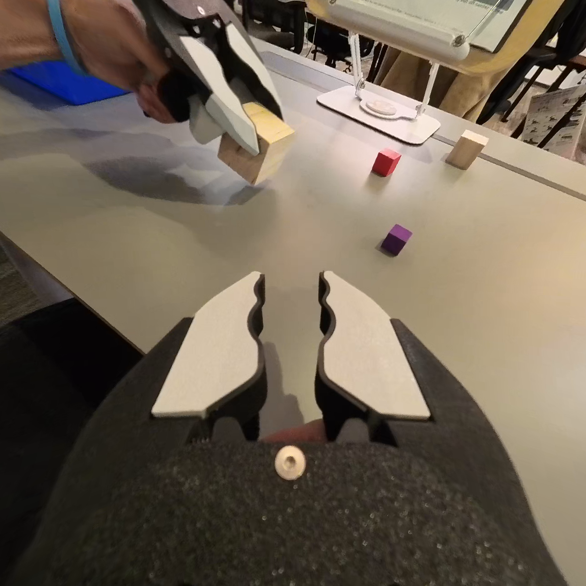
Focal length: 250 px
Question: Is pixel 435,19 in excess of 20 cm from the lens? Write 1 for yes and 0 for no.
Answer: 1

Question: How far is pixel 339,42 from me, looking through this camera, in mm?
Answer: Depth: 2217 mm.

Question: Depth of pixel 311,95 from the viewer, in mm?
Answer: The camera is 499 mm from pixel 311,95.

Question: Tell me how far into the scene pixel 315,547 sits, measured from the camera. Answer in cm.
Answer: About 3.9 cm.

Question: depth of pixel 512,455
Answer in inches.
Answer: Close to 6.5 in.

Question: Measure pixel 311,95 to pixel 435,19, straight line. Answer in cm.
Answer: About 23.4 cm.

